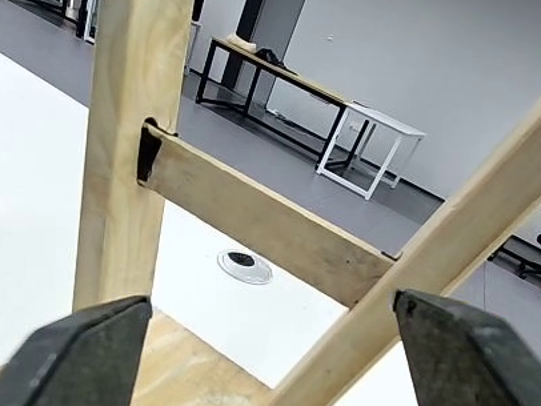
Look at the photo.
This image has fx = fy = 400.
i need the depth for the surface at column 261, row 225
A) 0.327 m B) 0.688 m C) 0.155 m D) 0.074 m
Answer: C
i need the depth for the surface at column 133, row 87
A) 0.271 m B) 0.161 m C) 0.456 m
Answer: B
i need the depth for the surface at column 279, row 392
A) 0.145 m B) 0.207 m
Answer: A
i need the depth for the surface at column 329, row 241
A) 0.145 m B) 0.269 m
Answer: A
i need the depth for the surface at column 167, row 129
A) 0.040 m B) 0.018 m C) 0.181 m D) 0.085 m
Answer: C
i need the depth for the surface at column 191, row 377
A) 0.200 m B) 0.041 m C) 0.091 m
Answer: A
